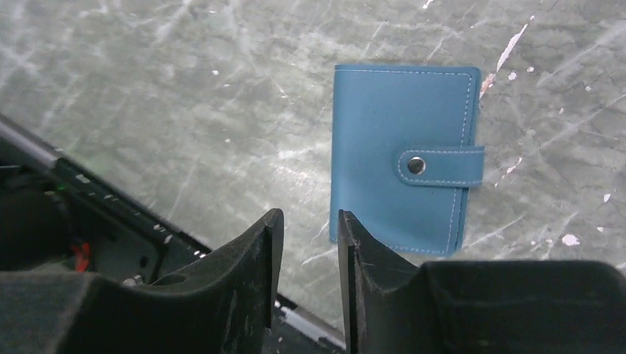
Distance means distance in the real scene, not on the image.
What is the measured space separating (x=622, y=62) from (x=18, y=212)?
37.1 cm

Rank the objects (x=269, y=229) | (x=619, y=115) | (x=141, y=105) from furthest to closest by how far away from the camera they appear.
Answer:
1. (x=141, y=105)
2. (x=619, y=115)
3. (x=269, y=229)

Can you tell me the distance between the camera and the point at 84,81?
25.5 cm

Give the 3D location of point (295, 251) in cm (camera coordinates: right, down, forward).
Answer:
(-1.2, 5.1, 23.6)

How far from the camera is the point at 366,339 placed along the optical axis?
0.210 ft

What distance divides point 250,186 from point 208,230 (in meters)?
0.051

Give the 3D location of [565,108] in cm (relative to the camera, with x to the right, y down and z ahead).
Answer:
(13.1, -3.6, 17.1)

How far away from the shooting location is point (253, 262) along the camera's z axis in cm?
9.8

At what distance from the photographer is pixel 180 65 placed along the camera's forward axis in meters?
0.229

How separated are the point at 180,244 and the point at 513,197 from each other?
229 mm

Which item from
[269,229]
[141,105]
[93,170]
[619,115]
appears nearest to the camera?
[269,229]

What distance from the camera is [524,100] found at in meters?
0.176

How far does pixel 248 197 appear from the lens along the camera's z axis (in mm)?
237

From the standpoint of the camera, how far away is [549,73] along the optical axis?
0.556 ft

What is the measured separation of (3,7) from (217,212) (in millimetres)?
224

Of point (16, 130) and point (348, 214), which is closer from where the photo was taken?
point (348, 214)

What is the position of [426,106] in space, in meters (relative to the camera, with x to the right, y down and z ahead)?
(0.061, -0.038, 0.180)

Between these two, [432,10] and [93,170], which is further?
[93,170]

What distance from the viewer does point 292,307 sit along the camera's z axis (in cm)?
24.7

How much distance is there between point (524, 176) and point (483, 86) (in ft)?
0.178

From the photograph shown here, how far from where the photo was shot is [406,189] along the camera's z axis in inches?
7.45

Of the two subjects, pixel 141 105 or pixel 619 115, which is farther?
pixel 141 105

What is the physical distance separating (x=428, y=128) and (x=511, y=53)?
2.24 inches
